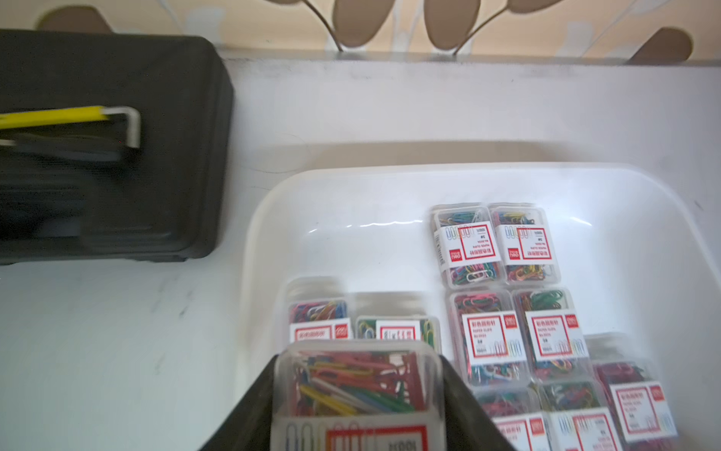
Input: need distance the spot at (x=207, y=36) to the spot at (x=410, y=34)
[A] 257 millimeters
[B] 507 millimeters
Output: A
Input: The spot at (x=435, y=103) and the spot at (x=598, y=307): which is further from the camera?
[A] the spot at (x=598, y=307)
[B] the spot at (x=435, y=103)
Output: B
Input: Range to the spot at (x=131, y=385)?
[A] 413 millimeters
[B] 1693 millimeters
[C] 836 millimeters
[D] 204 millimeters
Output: D
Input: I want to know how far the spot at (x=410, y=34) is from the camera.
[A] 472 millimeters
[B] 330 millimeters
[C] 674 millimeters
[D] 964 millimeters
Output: B
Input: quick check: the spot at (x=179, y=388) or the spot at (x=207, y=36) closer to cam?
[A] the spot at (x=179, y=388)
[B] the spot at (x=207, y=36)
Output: A
